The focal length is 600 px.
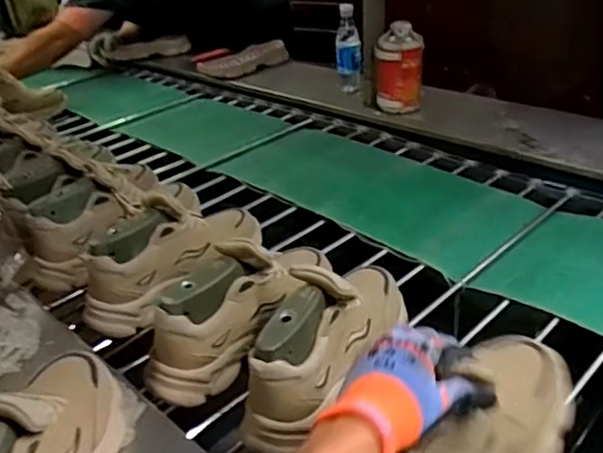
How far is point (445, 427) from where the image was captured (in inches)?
19.66

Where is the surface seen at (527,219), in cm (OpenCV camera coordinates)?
(39.0, -1.2, 103.0)

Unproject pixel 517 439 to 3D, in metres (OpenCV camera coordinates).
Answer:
(0.197, 0.195, 0.545)

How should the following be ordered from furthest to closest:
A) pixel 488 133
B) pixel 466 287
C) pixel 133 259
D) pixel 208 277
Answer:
pixel 488 133 → pixel 466 287 → pixel 133 259 → pixel 208 277

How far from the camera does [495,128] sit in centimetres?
127.2

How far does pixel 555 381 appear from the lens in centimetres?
57.8

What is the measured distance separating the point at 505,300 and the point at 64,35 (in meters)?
1.451

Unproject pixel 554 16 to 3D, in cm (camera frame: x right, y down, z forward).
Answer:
(64.4, -53.4, 151.9)

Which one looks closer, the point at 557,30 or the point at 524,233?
the point at 524,233

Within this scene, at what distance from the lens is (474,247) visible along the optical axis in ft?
3.211

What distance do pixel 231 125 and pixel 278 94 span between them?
23.5cm

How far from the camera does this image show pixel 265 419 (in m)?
0.626

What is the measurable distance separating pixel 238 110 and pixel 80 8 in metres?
0.602

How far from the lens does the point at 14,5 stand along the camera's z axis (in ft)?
8.125

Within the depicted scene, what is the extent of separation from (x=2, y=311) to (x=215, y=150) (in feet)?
2.065

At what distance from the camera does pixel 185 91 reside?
175.9cm

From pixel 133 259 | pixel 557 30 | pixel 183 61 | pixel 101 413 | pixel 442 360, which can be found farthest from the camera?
pixel 183 61

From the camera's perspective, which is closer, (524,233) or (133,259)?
(133,259)

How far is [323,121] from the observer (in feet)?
4.782

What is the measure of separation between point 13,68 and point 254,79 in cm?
66.1

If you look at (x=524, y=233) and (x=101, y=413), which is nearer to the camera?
(x=101, y=413)

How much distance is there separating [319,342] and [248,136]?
0.851 metres

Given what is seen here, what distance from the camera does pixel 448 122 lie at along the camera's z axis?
1.327 meters
